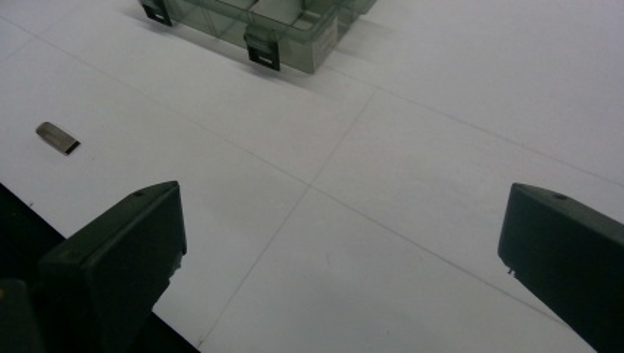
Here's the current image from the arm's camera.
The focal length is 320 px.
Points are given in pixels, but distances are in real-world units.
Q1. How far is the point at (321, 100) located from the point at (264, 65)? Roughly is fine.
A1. 0.05 m

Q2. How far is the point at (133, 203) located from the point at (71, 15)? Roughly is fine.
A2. 0.34 m

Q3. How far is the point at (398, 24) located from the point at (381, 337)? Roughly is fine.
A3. 0.24 m

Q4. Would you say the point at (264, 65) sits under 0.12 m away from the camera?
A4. no

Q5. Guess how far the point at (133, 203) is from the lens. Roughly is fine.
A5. 0.08 m

